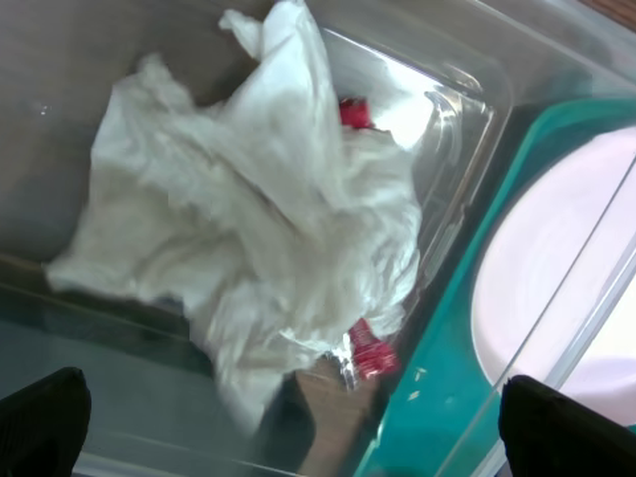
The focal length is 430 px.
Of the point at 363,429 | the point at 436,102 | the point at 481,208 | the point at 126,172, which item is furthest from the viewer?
the point at 363,429

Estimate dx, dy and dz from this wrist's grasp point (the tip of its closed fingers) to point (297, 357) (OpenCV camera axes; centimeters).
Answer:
(-0.3, 1.8, 9.4)

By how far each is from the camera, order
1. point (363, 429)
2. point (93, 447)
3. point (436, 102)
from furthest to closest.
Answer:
1. point (363, 429)
2. point (436, 102)
3. point (93, 447)

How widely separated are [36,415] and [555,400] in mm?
94

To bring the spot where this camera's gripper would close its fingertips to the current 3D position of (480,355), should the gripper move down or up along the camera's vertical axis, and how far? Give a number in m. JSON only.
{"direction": "down", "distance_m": 0.034}

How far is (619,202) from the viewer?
23.3 cm

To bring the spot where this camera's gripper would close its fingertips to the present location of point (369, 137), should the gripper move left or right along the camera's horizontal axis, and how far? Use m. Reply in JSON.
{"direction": "right", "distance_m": 0.028}

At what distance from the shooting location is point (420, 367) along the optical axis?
0.267 m

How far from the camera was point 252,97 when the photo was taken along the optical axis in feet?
0.512

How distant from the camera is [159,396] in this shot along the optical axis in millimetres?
186

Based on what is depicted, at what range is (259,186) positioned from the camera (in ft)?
0.559

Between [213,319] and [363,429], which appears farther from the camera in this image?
[363,429]

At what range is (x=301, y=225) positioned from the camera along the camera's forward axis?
177mm

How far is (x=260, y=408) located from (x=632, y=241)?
22.0 cm

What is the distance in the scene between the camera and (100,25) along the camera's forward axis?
7.21 inches

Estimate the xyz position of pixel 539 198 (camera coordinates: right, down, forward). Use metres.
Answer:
(0.112, -0.020, 0.223)

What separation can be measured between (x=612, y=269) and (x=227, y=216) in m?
0.219

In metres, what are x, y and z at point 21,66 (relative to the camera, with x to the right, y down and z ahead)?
(-0.132, -0.077, 0.184)

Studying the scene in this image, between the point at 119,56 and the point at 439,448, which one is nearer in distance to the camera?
the point at 119,56

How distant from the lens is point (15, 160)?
0.641 ft

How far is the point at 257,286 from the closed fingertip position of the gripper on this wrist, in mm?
96

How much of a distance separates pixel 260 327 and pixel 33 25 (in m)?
0.165

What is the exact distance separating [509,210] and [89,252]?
204mm

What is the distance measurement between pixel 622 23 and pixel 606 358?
191 millimetres

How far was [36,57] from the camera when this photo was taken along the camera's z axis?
184 millimetres

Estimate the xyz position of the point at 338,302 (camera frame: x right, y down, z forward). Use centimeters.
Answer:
(0.8, 2.6, 17.8)
